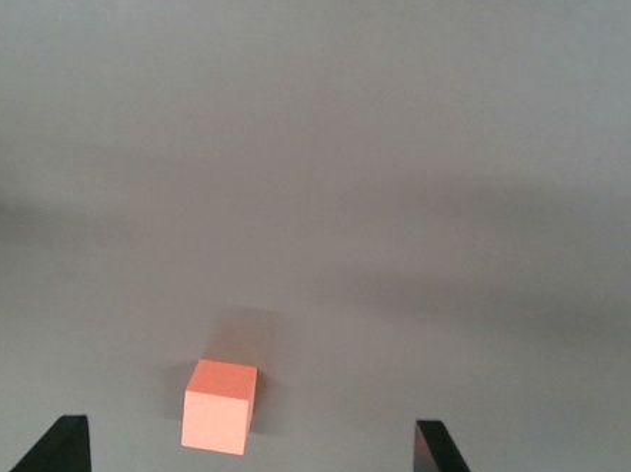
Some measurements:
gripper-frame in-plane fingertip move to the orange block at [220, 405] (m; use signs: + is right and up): (-0.054, -0.145)
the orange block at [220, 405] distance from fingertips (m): 0.370
